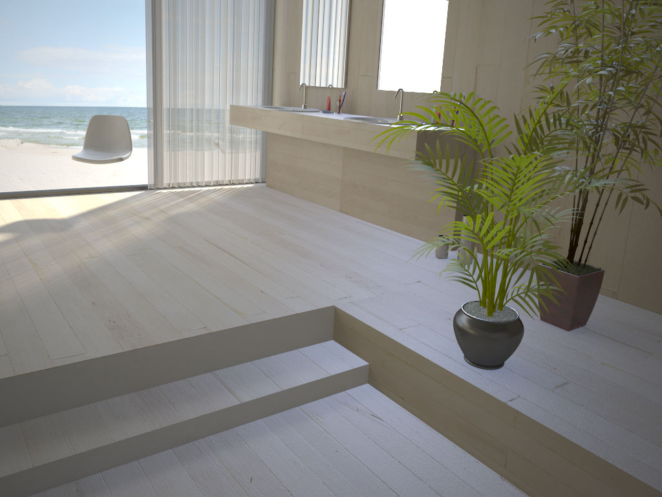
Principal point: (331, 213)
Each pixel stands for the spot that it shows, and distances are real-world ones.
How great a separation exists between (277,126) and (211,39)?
1.16 metres

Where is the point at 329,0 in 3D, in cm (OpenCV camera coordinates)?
(-1, -175, 468)

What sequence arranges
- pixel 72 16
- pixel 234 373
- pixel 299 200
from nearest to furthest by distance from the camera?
pixel 234 373, pixel 299 200, pixel 72 16

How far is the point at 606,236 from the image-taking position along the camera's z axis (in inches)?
117

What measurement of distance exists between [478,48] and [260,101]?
2.47 m

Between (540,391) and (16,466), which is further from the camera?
(540,391)

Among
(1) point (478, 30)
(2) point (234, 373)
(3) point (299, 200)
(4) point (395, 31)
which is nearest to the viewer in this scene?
(2) point (234, 373)

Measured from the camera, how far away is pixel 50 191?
4.61 meters

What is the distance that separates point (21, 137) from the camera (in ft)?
44.2

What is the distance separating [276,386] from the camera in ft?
7.40

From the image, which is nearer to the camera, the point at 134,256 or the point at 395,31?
the point at 134,256

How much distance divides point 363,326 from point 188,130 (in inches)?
126

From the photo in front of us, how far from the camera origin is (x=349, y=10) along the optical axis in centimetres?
450

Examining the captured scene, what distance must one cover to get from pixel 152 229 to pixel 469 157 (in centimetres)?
211

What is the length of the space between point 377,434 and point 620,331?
1234 mm

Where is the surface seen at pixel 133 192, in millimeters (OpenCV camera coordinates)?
(-1705, -186, 4941)

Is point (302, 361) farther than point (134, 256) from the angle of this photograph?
No

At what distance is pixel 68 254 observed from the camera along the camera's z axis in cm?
319

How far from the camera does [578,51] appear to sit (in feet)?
7.36

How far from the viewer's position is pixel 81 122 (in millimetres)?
14013

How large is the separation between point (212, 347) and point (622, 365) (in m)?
1.62

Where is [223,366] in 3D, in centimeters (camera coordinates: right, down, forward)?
(-45, 63, 237)

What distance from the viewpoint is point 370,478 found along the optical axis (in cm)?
190
